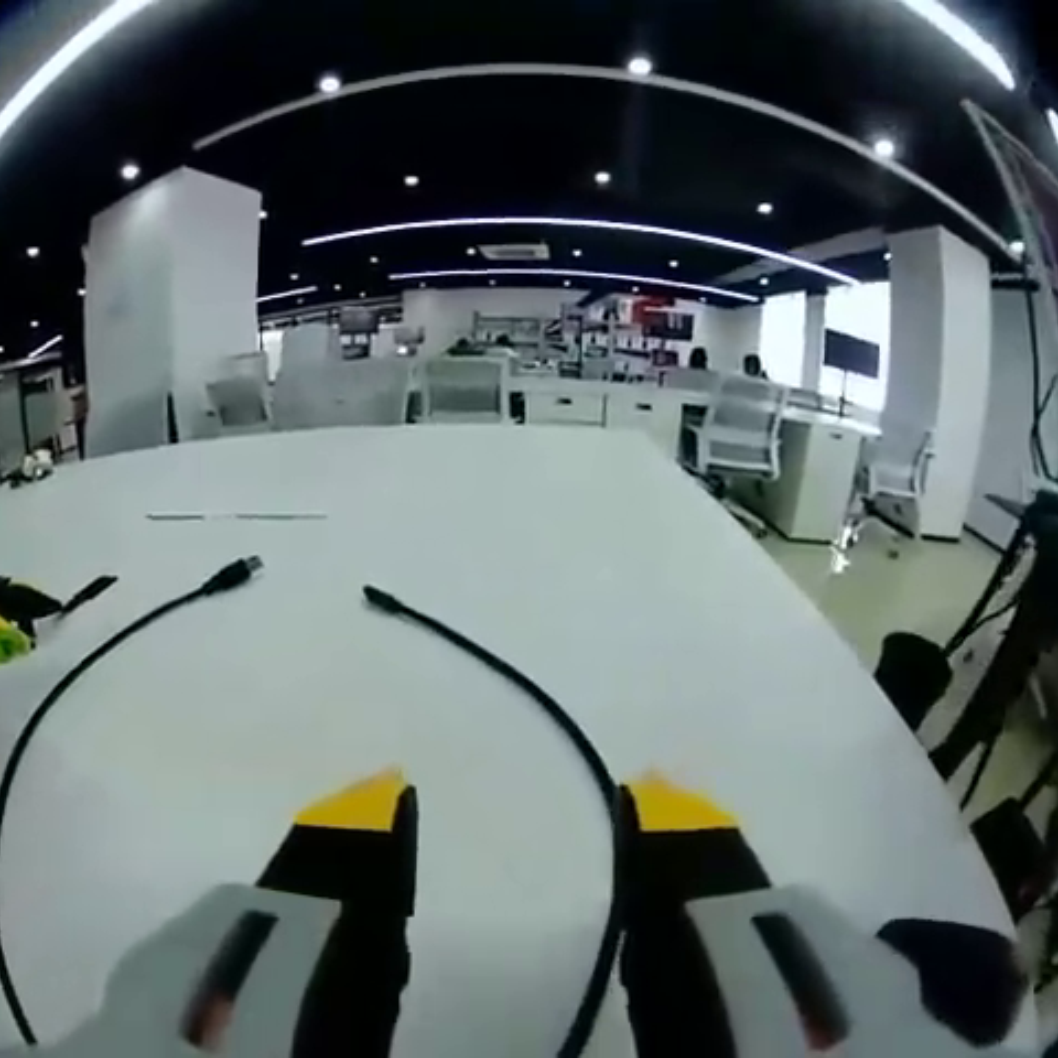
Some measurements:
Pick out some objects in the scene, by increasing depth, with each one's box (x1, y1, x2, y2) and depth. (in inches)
1. white office chair: [271, 357, 412, 432]; 42.7 in
2. white office chair: [419, 357, 509, 423]; 86.4 in
3. white desk: [741, 408, 879, 542]; 86.7 in
4. white office chair: [697, 375, 789, 536]; 87.3 in
5. white desk: [509, 375, 619, 428]; 88.5 in
6. white office chair: [205, 350, 269, 436]; 89.7 in
7. black computer monitor: [822, 328, 882, 379]; 118.6 in
8. black computer monitor: [641, 311, 694, 342]; 184.8 in
9. black computer monitor: [339, 306, 379, 335]; 188.3 in

